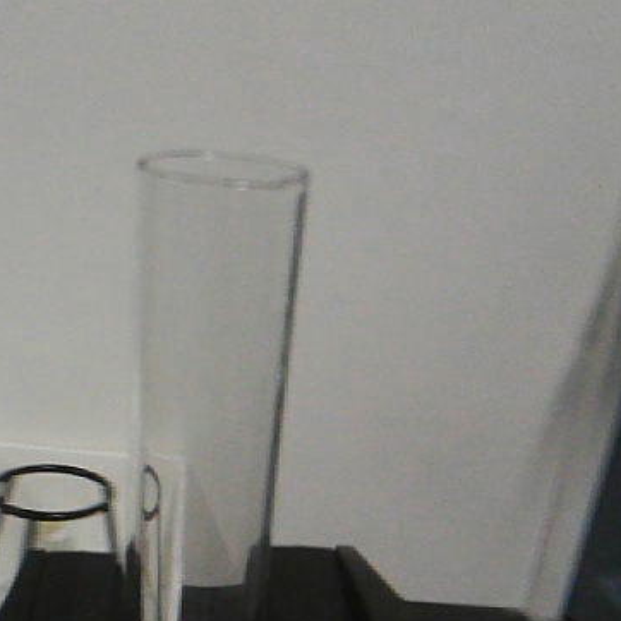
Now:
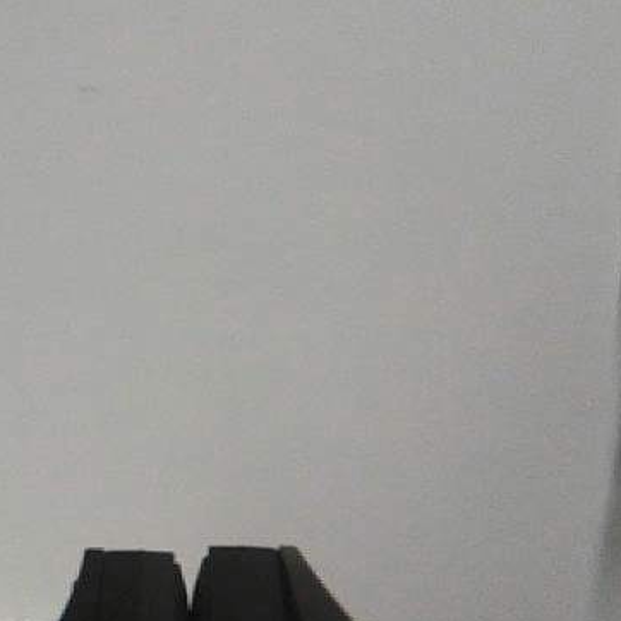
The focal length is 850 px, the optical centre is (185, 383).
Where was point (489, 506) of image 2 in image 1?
[462, 360]
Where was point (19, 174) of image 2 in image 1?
out of view
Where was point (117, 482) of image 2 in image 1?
[95, 308]
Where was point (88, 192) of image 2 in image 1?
out of view
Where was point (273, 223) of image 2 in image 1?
[294, 40]
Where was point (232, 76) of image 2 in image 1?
out of view
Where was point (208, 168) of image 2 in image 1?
out of view
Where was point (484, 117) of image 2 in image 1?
out of view
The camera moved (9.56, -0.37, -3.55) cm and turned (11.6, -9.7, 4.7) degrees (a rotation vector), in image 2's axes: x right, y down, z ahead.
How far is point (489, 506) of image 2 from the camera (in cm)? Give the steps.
Same point in image 1: (462, 360)
Lens distortion: small
With the camera's turn undone = (462, 360) rotated by (-11.6, 9.7, -4.7) degrees = (642, 507)
Shift in x = 642 - 489 = 153 px
Pixels from centre = 642 - 185 = 457 px
Depth = (focal length * move right - pixels from centre * move ahead) / shift = (850 * 9.56 - 457 * (-3.55)) / 153 = (8126 - (-1622.35)) / 153 = 9748.35 / 153 = 63.7 cm
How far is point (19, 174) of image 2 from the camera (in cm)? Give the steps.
Same point in image 1: out of view, so can't triangulate
Estimated depth ≈ 66.0 cm
